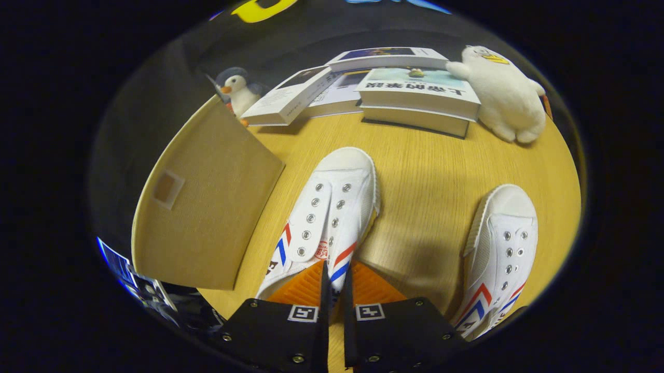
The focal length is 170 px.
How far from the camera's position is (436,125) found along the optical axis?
189mm

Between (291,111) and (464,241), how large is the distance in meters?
0.341

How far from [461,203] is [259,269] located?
0.275m

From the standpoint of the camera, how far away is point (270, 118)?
0.274 m

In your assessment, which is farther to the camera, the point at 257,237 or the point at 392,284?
the point at 257,237

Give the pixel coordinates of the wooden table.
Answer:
[430, 171]

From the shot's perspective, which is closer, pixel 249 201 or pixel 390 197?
pixel 390 197

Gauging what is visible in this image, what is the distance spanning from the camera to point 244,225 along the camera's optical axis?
8.56 inches

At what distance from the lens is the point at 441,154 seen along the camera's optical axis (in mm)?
186

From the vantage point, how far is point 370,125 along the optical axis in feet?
0.829

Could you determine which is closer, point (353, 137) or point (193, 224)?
point (193, 224)

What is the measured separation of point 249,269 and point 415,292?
0.729 ft

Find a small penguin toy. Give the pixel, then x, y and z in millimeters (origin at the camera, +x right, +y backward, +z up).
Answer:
[238,90], at (-269, -319, 317)

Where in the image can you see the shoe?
(332, 207)

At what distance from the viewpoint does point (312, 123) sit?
314 mm

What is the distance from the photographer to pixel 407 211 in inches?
6.74

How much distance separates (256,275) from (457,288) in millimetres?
253

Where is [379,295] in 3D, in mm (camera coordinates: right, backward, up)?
(25, -83, -70)

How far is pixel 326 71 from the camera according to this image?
31.0 cm

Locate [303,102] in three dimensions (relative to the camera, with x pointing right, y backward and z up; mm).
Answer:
(-66, -284, 203)

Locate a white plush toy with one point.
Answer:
(506, 98)
